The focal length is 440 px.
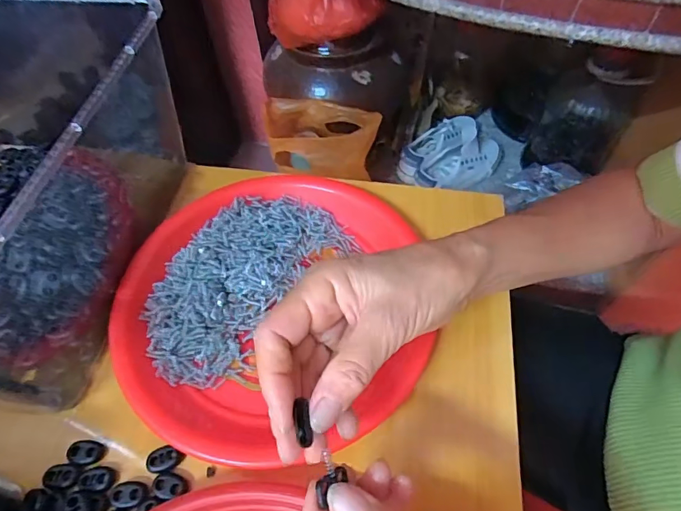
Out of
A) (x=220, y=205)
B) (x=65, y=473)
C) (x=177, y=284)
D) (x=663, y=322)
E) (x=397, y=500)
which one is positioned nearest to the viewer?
(x=397, y=500)

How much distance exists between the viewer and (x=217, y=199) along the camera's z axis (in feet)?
1.242

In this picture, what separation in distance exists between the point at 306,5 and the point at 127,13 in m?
0.455

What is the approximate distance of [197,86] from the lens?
1.040m

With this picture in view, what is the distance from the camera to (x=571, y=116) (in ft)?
2.671

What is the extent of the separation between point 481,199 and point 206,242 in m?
0.245

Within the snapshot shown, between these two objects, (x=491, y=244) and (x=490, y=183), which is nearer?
(x=491, y=244)

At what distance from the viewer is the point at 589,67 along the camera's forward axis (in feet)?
2.505

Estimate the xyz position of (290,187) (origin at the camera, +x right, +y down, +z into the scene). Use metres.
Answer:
(-0.045, -0.061, 0.390)

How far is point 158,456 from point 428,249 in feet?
0.706

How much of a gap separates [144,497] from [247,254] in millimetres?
176

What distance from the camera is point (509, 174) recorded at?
3.310 feet

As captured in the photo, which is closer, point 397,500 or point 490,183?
point 397,500

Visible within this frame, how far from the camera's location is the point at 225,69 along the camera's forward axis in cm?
101.0

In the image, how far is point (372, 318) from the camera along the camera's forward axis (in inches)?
8.42

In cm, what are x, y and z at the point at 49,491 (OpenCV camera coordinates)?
(-18.0, 14.5, 27.1)

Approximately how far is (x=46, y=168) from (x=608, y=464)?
43.5 centimetres

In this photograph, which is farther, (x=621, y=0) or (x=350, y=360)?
(x=621, y=0)

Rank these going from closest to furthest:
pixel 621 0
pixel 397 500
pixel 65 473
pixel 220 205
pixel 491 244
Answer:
pixel 397 500 → pixel 491 244 → pixel 65 473 → pixel 220 205 → pixel 621 0

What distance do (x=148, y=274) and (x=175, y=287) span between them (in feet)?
0.082

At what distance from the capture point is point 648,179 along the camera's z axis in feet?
1.073

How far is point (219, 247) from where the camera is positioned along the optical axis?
1.149 feet

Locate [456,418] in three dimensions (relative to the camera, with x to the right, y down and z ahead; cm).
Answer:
(7.8, 10.9, 29.1)
